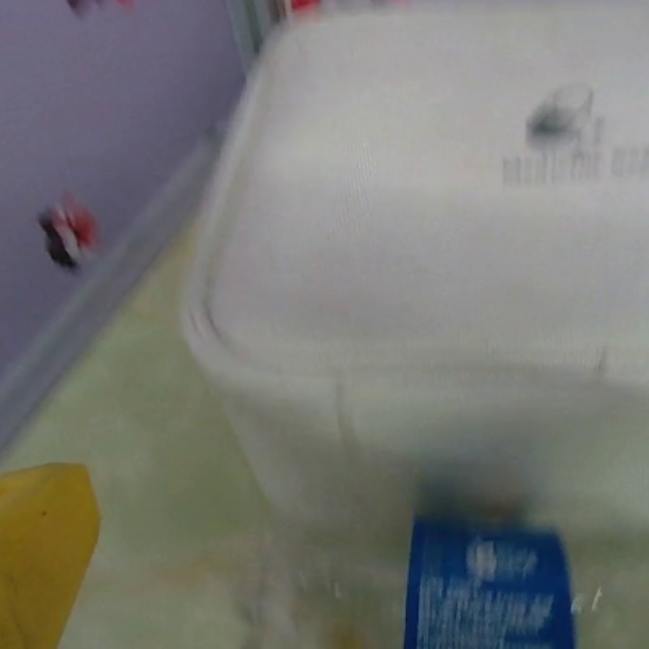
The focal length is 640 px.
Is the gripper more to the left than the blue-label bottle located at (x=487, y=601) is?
yes
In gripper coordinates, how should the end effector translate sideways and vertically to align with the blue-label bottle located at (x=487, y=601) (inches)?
Go 0.8 in to the right and 3.0 in down.
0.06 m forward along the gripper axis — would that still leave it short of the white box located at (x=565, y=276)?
yes
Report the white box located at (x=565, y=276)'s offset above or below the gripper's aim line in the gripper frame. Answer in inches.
The gripper's vertical error to the white box located at (x=565, y=276), expressed in its own frame, is 0.9 in down.
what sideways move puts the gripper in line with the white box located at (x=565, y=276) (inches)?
Looks like 1.7 in to the right.
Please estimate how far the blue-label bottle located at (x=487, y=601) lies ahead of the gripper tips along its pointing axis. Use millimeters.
27 mm along the approach axis.
